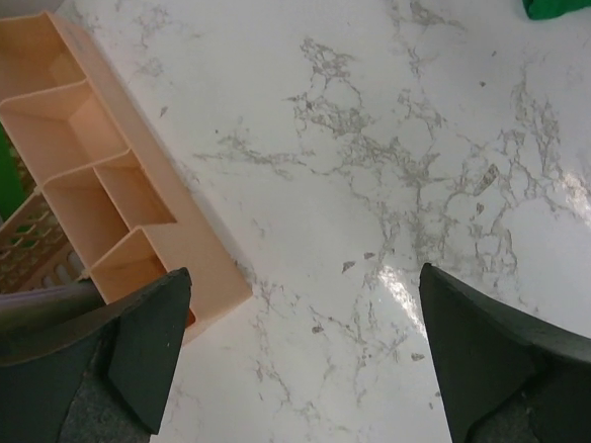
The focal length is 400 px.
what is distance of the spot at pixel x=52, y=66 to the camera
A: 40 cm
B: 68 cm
A: 40 cm
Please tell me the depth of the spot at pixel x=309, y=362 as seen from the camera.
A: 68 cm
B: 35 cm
B: 35 cm
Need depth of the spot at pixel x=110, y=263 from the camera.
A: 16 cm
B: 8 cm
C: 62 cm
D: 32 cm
D: 32 cm
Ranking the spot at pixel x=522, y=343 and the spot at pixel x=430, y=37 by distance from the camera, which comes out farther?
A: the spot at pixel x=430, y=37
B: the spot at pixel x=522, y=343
A: the spot at pixel x=430, y=37
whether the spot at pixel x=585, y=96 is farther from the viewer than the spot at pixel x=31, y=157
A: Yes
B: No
B: No
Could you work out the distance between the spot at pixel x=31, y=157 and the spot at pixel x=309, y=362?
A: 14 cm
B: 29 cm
B: 29 cm
